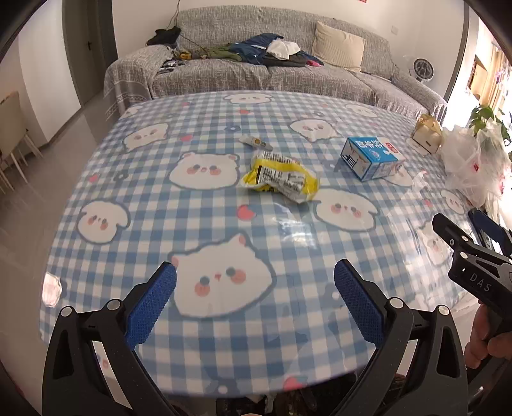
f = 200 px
**For this image, determine the depth of the blue-and-white milk carton.**
24.8 centimeters.

**how long is the thing, the crumpled yellow plastic snack wrapper**
9.2 centimeters.

**What's the as-the-crow-flies distance from the crumpled yellow plastic snack wrapper at (281, 178) to the blue-and-white milk carton at (371, 157)?**
14.4 centimeters.

**For this image, determine the depth of the crumpled yellow plastic snack wrapper.**
24.4 centimeters.

